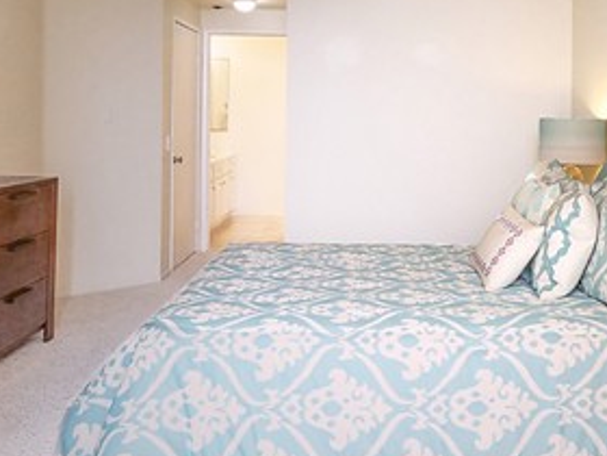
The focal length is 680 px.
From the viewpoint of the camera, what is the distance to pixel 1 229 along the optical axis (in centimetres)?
350

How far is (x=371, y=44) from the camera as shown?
440cm

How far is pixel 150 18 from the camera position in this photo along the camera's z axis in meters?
4.95

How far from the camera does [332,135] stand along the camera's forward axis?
450 cm

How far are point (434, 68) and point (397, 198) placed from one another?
90 centimetres

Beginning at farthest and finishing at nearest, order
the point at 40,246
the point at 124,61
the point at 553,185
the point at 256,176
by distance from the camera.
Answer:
the point at 256,176, the point at 124,61, the point at 40,246, the point at 553,185

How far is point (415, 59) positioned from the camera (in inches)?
173

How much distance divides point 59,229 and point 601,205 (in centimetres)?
372

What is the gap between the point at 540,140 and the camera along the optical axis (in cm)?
382

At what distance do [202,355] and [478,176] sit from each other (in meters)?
2.82

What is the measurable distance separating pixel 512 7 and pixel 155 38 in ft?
8.36

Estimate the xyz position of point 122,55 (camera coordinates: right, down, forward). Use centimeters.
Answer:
(-129, -126, 492)

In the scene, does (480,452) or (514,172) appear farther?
(514,172)

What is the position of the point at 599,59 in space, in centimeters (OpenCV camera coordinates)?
(173, -98, 380)

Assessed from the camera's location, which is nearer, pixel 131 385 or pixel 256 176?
pixel 131 385

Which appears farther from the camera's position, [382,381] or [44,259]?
[44,259]

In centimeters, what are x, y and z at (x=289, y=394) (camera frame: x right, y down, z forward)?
(-4, 49, 213)

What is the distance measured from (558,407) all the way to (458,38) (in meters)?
2.91

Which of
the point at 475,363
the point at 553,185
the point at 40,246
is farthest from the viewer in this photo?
the point at 40,246

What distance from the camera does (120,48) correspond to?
4.91 m

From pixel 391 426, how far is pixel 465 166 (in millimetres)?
2673

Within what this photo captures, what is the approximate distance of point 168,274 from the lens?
5583 mm

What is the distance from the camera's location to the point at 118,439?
7.01 ft
